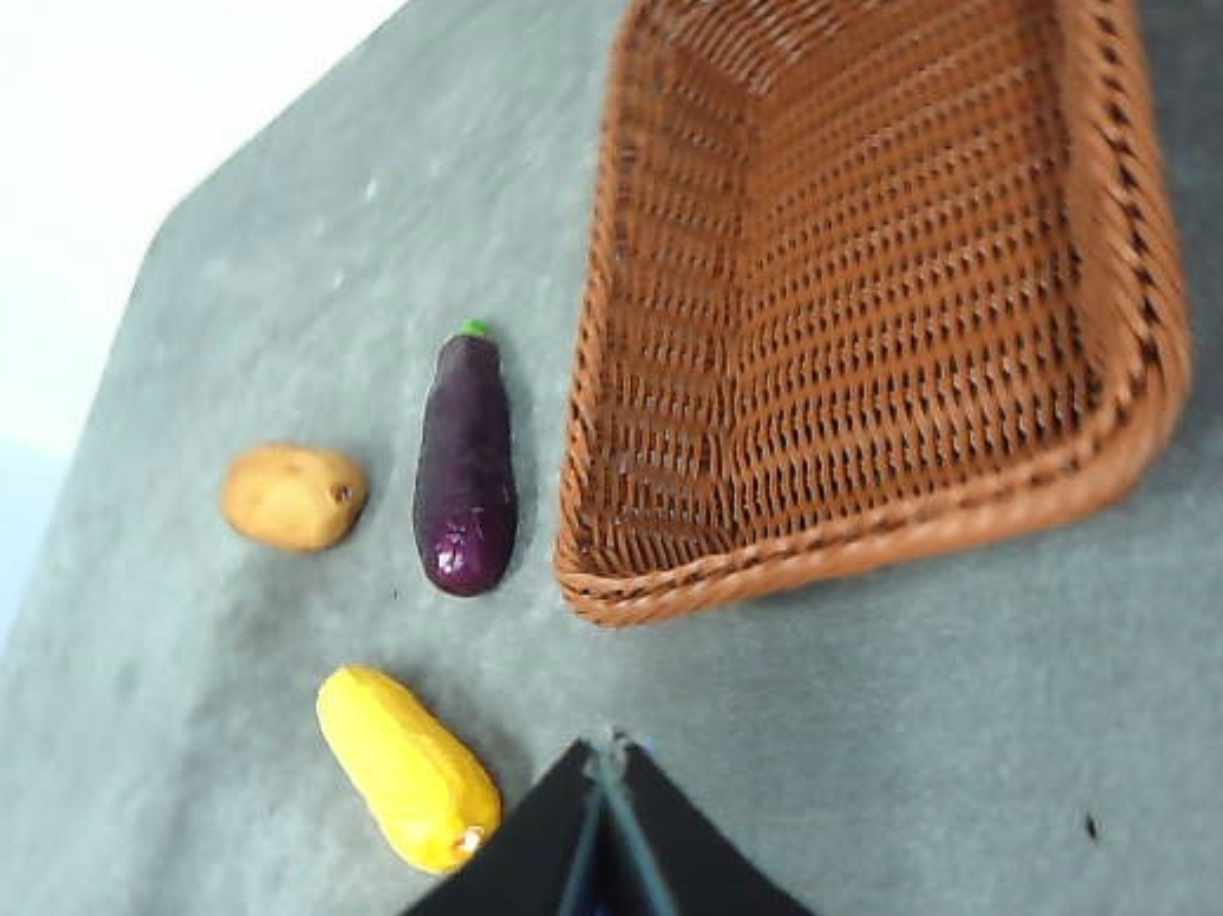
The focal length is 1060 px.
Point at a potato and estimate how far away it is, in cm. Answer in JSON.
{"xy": [296, 496], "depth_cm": 53.5}
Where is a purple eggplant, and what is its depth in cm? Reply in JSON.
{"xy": [463, 485], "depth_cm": 45.3}
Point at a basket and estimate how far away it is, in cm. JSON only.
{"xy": [884, 336], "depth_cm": 35.1}
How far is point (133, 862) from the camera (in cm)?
59.0
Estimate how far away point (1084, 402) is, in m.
0.297
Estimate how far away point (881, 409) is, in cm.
34.2
